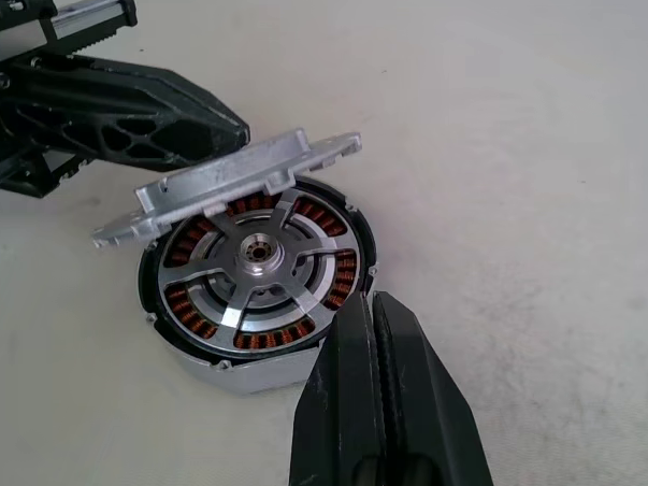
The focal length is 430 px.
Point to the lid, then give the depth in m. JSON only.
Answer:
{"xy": [226, 180], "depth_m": 0.120}

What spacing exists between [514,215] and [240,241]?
0.441ft

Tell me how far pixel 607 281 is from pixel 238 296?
15.9 cm

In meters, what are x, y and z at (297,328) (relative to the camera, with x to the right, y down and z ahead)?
(-0.010, 0.030, 0.148)

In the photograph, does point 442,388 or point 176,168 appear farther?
point 176,168

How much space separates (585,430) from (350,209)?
0.391 ft

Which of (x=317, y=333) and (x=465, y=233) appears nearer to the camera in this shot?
(x=317, y=333)

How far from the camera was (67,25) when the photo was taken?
0.468ft

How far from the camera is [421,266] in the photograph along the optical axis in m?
0.192

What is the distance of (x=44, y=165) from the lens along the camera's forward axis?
0.146 metres

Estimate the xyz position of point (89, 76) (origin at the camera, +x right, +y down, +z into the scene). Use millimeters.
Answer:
(-70, -49, 124)

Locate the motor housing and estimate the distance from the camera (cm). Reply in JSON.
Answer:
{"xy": [306, 340], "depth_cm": 14.5}

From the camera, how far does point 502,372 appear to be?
164mm

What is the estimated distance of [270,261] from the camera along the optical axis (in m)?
0.159

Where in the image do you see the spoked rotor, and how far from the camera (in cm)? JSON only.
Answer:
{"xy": [265, 260], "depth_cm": 15.8}

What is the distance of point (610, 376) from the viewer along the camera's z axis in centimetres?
16.0

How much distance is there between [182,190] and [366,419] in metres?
0.083

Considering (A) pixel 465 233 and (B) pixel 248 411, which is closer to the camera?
(B) pixel 248 411

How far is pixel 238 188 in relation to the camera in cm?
11.9

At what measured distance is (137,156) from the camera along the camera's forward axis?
5.20 inches
